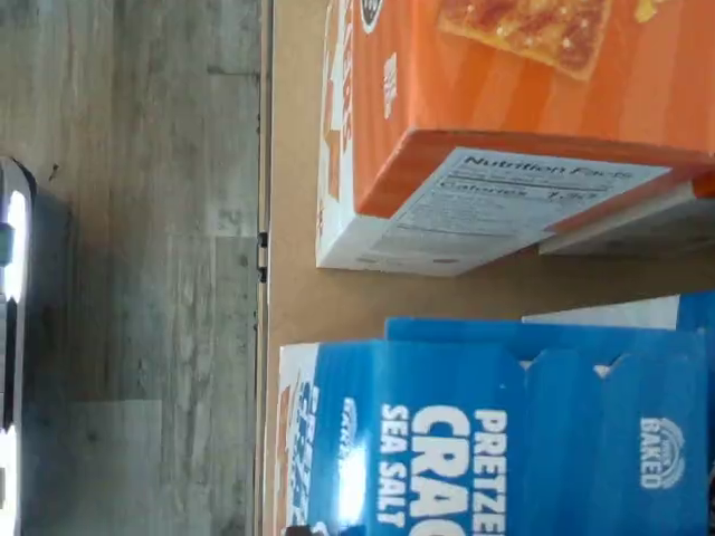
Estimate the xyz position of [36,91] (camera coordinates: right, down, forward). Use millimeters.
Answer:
(-501, -286, 1027)

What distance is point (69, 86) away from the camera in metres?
1.036

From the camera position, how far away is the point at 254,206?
106.2cm

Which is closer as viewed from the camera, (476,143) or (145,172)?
(476,143)

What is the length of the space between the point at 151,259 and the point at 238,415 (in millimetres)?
271

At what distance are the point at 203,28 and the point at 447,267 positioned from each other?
3.016 ft

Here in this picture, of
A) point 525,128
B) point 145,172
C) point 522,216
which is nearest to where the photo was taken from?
point 525,128

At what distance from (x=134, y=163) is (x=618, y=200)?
0.973 meters

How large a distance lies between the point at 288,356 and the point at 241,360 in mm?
757

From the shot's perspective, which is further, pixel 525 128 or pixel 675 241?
pixel 675 241

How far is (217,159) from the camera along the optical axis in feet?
3.478

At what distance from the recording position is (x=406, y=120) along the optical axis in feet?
0.451

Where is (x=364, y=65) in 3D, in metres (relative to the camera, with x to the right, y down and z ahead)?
(-0.001, -0.061, 0.191)

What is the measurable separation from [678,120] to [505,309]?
216 mm

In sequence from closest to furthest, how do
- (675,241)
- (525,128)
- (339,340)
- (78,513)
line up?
(525,128), (675,241), (339,340), (78,513)

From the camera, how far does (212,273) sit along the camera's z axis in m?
1.039

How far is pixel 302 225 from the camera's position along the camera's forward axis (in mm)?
339

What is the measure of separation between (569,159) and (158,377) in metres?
0.947

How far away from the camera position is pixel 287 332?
0.332 metres

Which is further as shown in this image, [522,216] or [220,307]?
[220,307]

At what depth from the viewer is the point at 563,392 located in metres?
0.157

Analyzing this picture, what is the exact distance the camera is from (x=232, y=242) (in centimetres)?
104.9

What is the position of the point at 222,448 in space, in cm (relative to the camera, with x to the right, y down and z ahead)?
(-21.5, 25.1, 101.0)
